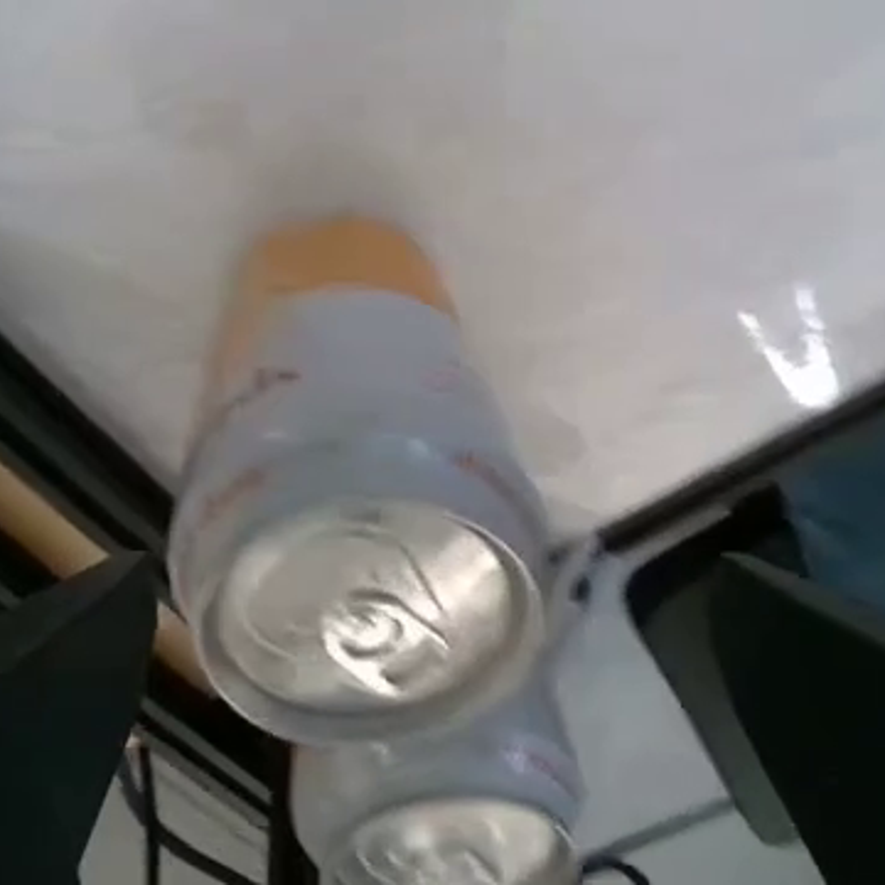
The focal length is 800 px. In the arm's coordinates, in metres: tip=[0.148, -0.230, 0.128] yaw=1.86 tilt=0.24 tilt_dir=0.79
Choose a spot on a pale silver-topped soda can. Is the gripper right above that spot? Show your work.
Pale silver-topped soda can: pixel (365, 554)
Going straight down, the gripper lands at: (392, 536)
Error right in the picture ≈ -0.004 m
Error up in the picture ≈ -0.003 m
Picture right, in the arm's axes = (cos(yaw), sin(yaw)) = (cos(1.86), sin(1.86)) = (-0.285, 0.958)
Picture up, in the arm's axes = (-sin(yaw), cos(yaw)) = (-0.958, -0.285)
Move = error right × picture right + error up × picture up = -0.004 × (-0.285, 0.958) + (-0.003) × (-0.958, -0.285) = (0.004, -0.003) m
Goal = tip + move = (0.148, -0.230) + (0.004, -0.003) = (0.152, -0.233) m
Length of the move = √(0.004² + (-0.003)²) = 0.005 m
Lined up (within 0.02 m)? 0.005 < 0.02, so yes
